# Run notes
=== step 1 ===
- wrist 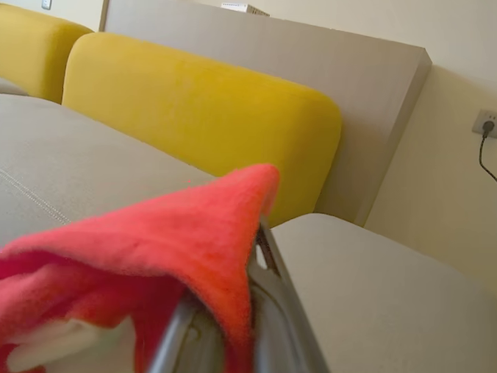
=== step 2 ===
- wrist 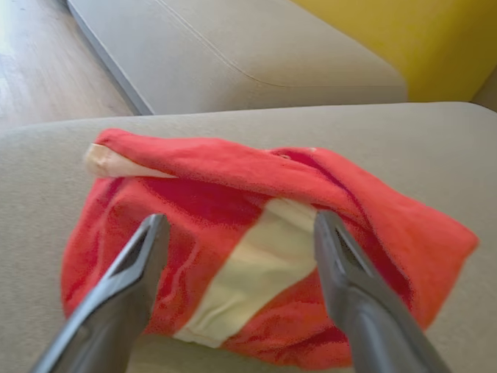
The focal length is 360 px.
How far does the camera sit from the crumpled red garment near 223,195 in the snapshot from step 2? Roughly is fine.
6 inches
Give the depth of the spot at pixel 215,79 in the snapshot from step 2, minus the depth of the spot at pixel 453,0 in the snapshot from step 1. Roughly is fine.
-24 inches
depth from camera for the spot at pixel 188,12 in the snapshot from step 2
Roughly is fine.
29 inches
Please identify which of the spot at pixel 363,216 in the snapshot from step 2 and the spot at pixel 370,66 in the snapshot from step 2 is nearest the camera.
The spot at pixel 363,216 in the snapshot from step 2
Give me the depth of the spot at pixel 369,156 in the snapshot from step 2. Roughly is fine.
17 inches
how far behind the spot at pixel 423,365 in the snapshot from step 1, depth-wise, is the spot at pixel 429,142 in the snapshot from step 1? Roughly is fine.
34 inches
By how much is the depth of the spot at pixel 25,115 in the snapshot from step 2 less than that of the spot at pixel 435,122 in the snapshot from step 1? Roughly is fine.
16 inches
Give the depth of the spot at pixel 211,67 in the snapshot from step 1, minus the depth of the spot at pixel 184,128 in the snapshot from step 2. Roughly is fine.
28 inches
